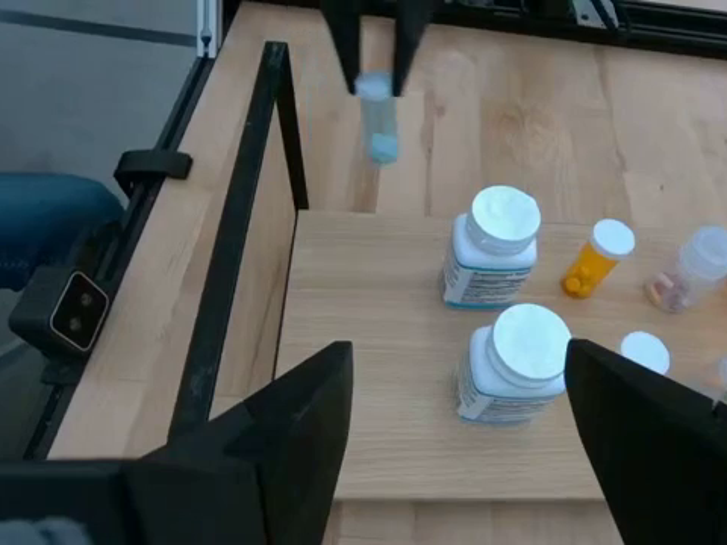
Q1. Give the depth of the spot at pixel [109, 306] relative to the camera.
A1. 0.376 m

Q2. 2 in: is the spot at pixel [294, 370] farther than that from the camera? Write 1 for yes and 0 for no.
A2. 1

